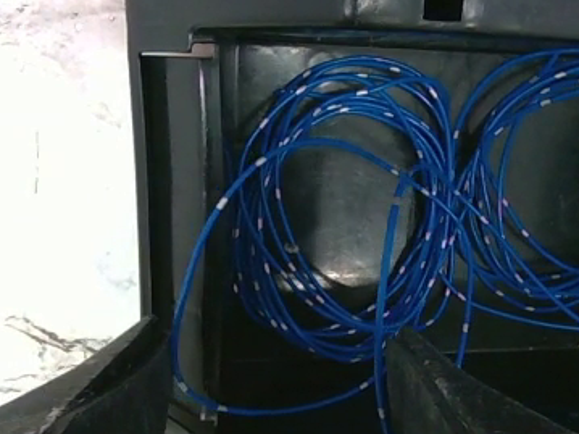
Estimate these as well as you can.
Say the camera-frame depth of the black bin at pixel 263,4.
Close to 4.7 in.
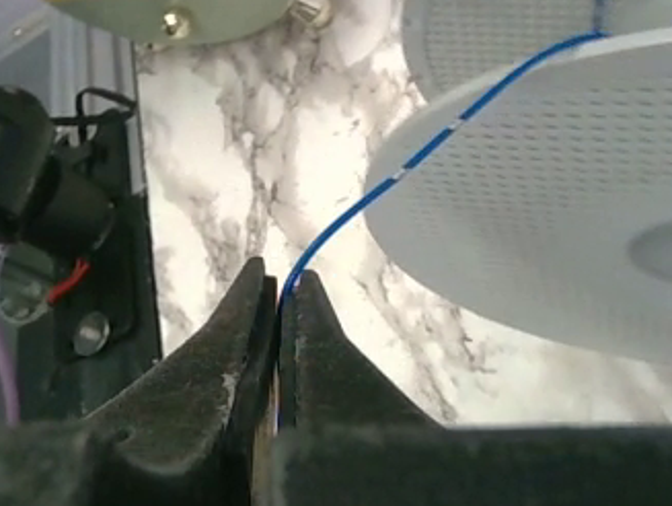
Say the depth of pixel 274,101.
Close to 21.9 in.
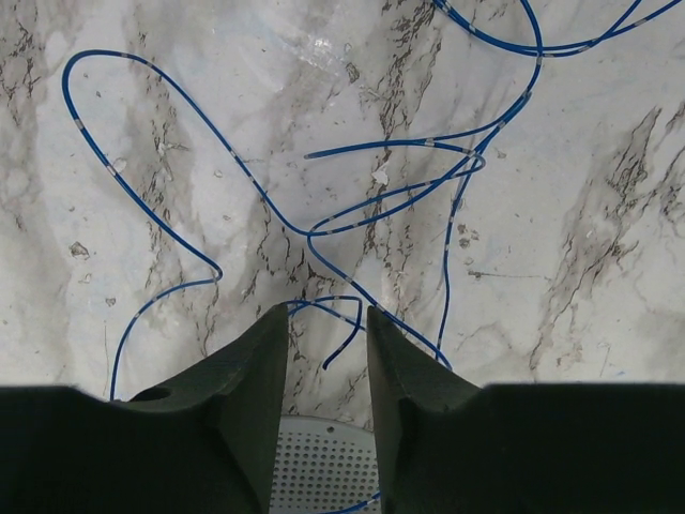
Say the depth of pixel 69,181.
Close to 6.7 in.
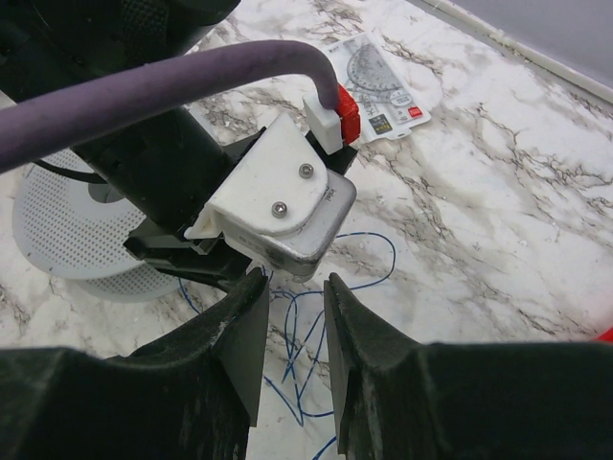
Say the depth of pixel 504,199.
Close to 13.9 in.
